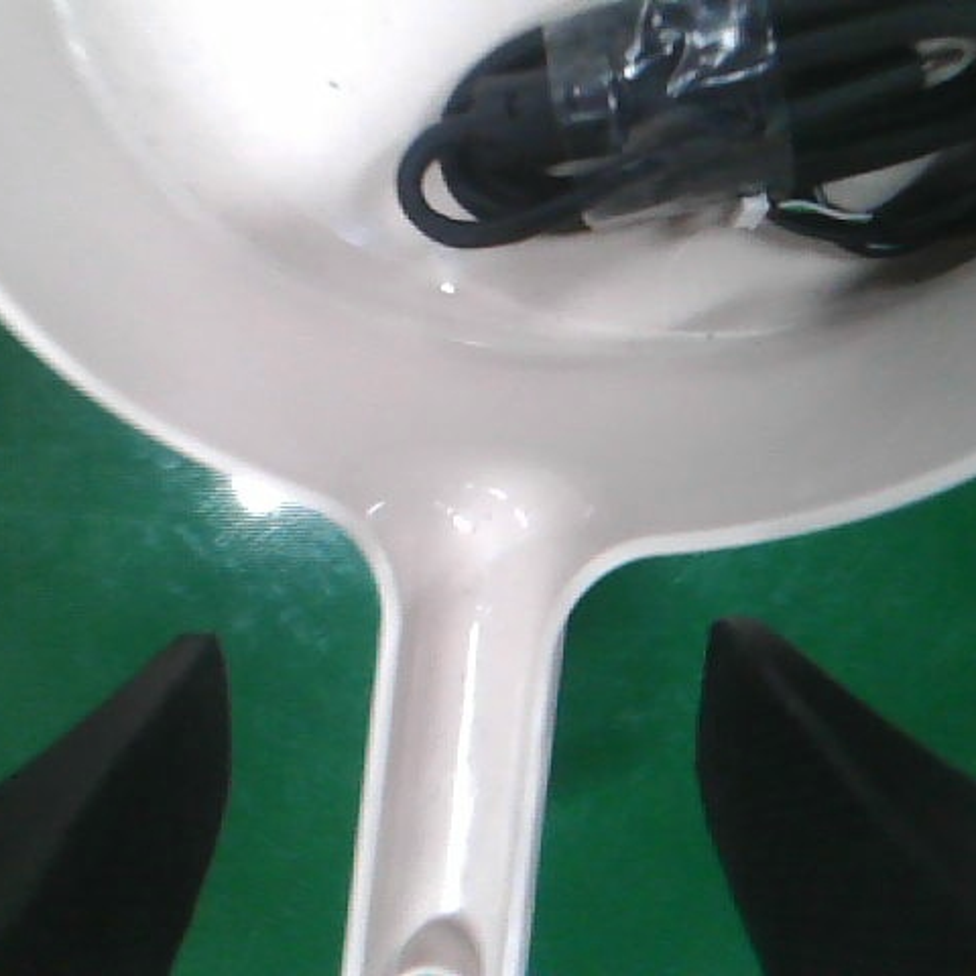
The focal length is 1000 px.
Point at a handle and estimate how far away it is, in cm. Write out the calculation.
Location: (480, 558)
Endpoints: (374, 721), (550, 732)
Size in pixels = √((550 − 374)² + (732 − 721)²) = 176 px
Actual size ≈ 2.9 cm
Distance from the camera = focal length × actual size ÷ size in pixels = 1000 × 2.9 ÷ 176 = 16.5 cm
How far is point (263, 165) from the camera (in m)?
0.210
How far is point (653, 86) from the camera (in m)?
0.167
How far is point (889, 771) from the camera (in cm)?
8.4
